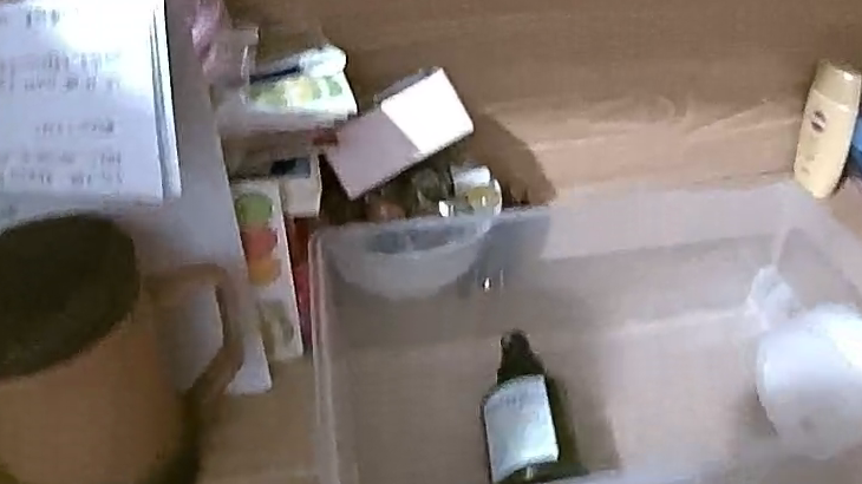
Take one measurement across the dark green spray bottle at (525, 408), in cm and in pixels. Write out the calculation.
Physical size ≈ 3.4 cm
Opposite edges: (481, 417), (563, 401)
Size in pixels = √((563 - 481)² + (417 - 401)²) = 84 px
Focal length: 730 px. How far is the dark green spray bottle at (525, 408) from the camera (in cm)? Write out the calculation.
Distance = focal length × physical size / size in pixels = 730 × 3.4 / 84 = 29.5 cm
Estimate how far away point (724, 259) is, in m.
0.376
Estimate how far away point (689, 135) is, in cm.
47.5
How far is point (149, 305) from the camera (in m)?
0.260
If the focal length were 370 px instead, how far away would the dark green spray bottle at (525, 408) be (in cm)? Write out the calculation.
Distance = focal length × physical size / size in pixels = 370 × 3.4 / 84 = 15.0 cm
